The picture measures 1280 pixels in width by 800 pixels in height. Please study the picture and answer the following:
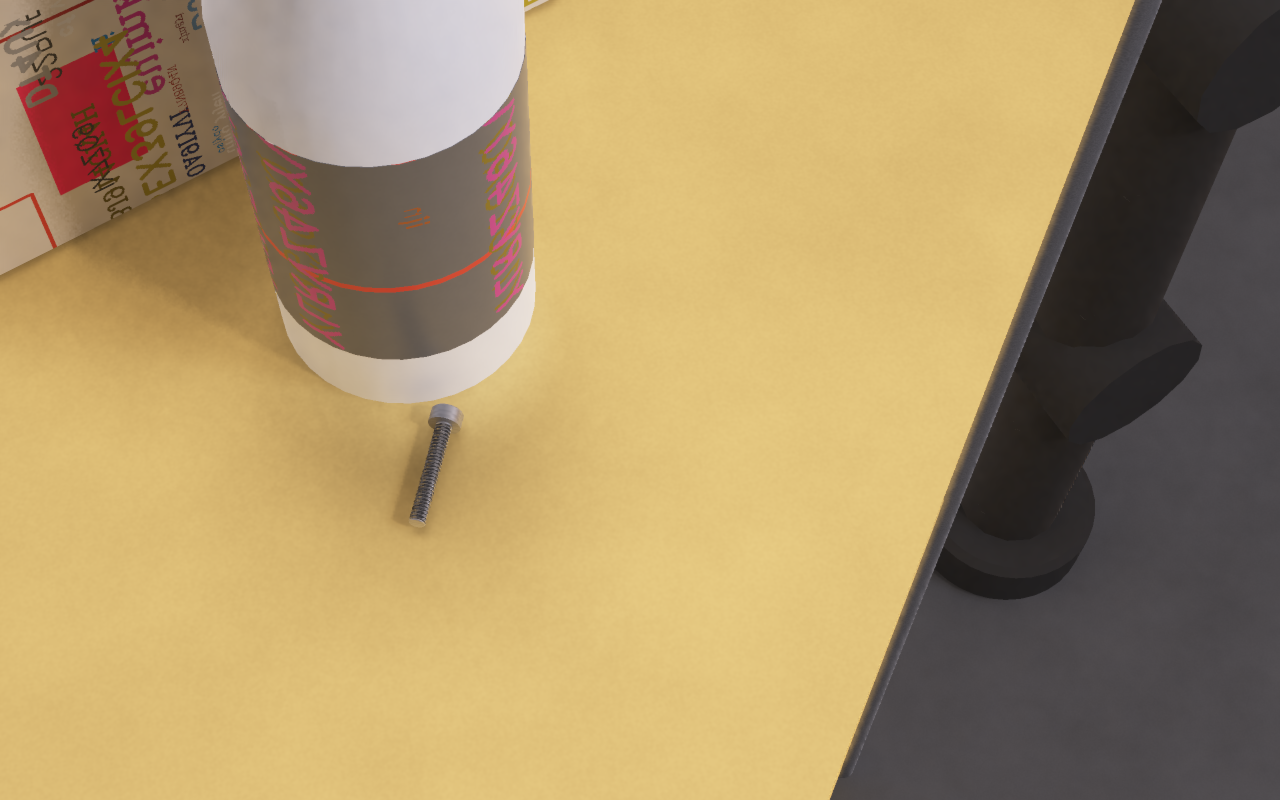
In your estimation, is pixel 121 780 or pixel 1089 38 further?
pixel 1089 38

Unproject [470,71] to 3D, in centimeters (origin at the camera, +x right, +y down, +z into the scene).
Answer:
(-2.3, -4.5, 25.5)

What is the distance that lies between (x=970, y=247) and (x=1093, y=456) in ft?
2.221

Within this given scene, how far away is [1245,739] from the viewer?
91.4 centimetres

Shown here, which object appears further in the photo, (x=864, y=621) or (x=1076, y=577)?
(x=1076, y=577)

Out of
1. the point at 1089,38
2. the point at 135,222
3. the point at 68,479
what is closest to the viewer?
the point at 68,479

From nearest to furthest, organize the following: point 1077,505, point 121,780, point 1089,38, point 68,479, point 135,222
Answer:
point 121,780, point 68,479, point 135,222, point 1089,38, point 1077,505

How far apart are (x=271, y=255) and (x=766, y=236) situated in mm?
93

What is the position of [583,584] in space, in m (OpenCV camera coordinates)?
(-0.009, 0.031, 0.305)

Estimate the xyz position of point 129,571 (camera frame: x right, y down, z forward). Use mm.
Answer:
(-84, 28, 304)

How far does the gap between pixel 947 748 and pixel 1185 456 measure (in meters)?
0.218

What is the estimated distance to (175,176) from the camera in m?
0.339

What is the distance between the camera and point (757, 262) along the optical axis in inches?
13.31

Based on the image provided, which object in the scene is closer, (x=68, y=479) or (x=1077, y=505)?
(x=68, y=479)

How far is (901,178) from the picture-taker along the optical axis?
348mm

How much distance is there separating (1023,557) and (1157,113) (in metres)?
0.345

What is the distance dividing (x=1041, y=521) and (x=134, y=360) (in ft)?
2.154

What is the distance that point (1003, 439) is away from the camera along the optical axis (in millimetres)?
856

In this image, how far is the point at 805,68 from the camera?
1.184 ft

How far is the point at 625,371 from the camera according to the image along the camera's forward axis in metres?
0.326

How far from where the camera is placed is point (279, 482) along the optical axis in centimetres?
31.3

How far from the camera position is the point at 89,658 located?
297mm

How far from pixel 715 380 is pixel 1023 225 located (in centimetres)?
6.8
